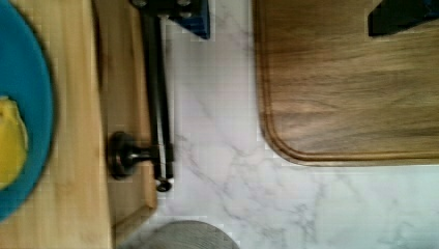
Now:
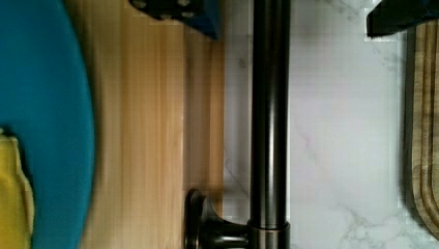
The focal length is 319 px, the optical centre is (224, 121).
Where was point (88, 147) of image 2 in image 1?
[49, 98]
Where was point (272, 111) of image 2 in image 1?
[155, 80]
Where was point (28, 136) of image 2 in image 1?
[21, 100]
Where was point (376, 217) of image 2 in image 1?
[249, 149]
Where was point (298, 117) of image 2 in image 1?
[196, 91]
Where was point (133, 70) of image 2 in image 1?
[71, 61]
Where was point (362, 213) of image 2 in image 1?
[240, 147]
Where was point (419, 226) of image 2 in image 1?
[275, 152]
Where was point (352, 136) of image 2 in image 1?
[229, 99]
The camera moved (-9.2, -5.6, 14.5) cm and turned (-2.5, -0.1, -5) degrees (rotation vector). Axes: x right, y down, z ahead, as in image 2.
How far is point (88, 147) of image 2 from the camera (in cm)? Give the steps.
In image 1: (49, 98)
Lens distortion: small
With the camera's turn undone = (49, 98) rotated by (2.5, 0.1, 5) degrees = (52, 69)
Parallax in y = 69 - 147 = -78 px
Pixels from centre = 69 - 121 = -52 px
Depth = (focal length * move down - pixels from centre * move ahead) / parallax = (319 * (-5.6) - (-52) * 14.5) / (-78) = (-1786.4 - (-754)) / (-78) = -1032.4 / (-78) = 13.2 cm
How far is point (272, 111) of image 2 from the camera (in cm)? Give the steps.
In image 1: (155, 80)
Lens distortion: small
With the camera's turn undone = (155, 80) rotated by (2.5, 0.1, 5) degrees = (160, 60)
Parallax in x = 160 - 272 = -112 px
Pixels from centre = 160 - 224 = -64 px
Depth = (focal length * move right - pixels from centre * move ahead) / parallax = (319 * (-9.2) - (-64) * 14.5) / (-112) = (-2934.8 - (-928)) / (-112) = -2006.8 / (-112) = 17.9 cm
